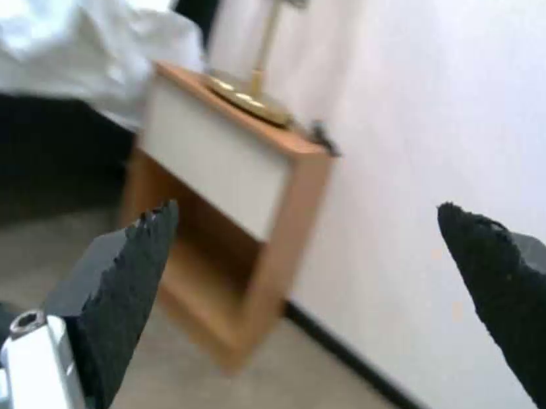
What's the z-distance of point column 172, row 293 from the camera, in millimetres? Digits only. 807
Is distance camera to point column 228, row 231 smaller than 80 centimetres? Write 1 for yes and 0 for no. 0
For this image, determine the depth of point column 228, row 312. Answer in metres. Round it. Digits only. 0.83
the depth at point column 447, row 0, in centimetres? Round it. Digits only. 79
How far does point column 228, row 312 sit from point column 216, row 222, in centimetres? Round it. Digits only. 31
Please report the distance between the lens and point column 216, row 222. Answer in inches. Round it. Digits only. 42
